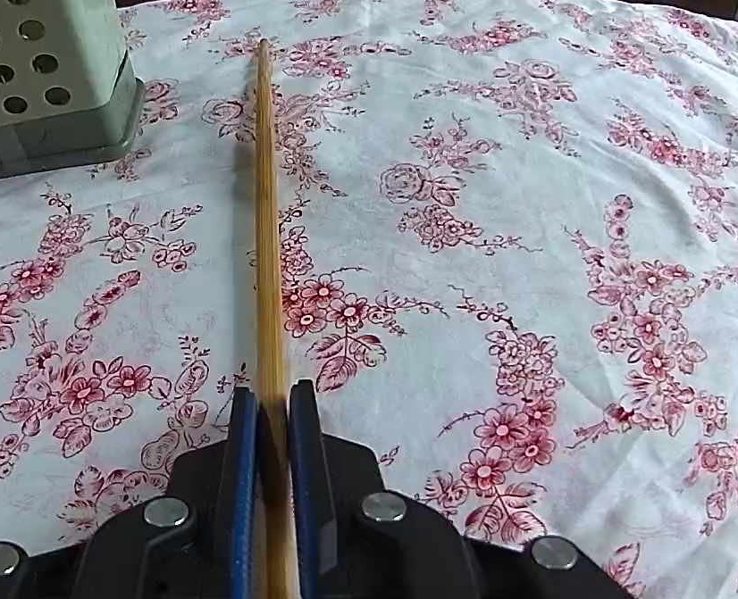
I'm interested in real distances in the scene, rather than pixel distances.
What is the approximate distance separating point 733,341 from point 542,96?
0.132 meters

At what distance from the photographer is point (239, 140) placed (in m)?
0.194

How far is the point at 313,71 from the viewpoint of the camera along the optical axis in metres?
0.225

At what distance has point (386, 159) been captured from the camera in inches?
7.50

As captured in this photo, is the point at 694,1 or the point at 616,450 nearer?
the point at 616,450

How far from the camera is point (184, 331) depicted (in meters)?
0.143

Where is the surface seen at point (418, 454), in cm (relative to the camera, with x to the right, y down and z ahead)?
(1.2, 3.6, 12.6)

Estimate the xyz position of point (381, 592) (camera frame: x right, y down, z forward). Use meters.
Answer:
(0.003, 0.041, 0.071)

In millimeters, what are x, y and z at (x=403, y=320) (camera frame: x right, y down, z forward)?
(9, 6, 149)

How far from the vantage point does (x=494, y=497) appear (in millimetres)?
120

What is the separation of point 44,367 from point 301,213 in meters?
0.091

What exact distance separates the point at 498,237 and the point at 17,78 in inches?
6.76

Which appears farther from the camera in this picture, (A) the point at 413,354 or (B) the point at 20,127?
(B) the point at 20,127

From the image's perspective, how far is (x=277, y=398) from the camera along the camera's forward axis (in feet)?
0.421

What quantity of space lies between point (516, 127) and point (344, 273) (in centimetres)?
10.2

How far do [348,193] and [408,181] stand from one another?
0.070 feet

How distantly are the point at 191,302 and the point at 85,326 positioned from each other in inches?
1.26

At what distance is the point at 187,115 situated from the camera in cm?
20.4

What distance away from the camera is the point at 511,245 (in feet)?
0.550

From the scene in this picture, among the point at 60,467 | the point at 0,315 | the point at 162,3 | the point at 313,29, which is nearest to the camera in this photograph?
the point at 60,467

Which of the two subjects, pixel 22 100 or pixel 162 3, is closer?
pixel 22 100

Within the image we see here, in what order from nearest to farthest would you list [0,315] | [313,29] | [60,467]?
[60,467] < [0,315] < [313,29]

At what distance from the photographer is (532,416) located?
0.436 ft
